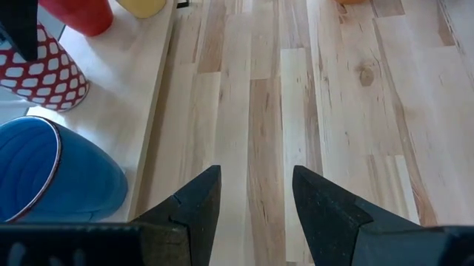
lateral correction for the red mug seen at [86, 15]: left
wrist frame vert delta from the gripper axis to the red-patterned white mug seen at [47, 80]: up: 0.8 inches
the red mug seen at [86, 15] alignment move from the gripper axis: left: 9.0 inches; up: 4.0 inches
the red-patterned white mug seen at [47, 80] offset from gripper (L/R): left: 9.3 inches
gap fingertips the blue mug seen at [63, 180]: 6.0 inches
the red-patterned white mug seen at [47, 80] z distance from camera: 11.0 inches
